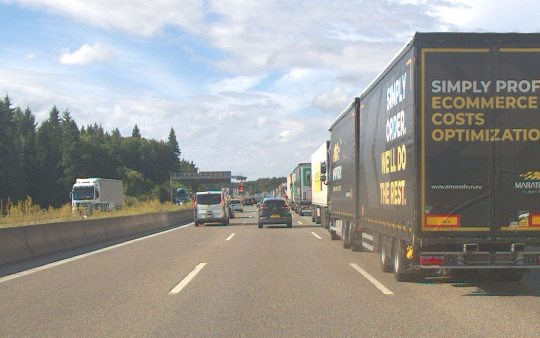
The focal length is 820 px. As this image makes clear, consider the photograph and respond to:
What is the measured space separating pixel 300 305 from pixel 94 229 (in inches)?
790

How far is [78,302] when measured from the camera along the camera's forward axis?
40.6 feet

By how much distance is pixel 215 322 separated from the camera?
1017 centimetres

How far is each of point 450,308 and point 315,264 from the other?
715 centimetres

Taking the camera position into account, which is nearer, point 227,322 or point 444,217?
point 227,322

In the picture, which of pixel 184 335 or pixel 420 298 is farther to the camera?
pixel 420 298

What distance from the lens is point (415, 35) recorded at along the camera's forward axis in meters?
13.0

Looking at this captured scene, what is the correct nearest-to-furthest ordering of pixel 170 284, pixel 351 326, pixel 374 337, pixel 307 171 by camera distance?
1. pixel 374 337
2. pixel 351 326
3. pixel 170 284
4. pixel 307 171

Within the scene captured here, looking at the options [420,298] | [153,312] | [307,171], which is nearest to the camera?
[153,312]

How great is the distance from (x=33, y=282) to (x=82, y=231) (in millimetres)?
13479

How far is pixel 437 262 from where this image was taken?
13.2m

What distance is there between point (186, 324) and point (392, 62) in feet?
17.7

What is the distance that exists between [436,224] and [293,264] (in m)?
6.71

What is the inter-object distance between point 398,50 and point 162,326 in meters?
5.70

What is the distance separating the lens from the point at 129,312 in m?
11.1

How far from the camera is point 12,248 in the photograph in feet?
68.7

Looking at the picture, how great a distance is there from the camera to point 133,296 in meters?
13.2

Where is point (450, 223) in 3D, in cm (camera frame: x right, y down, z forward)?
(286, 83, 1290)

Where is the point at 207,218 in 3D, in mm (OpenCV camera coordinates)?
(-3637, 2719, 47812)

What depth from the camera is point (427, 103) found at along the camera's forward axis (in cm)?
1300

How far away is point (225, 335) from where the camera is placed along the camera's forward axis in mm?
9298

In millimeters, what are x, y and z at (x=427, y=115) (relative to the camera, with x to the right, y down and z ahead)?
(2506, -801, 12983)

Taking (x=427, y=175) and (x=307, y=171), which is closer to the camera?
(x=427, y=175)
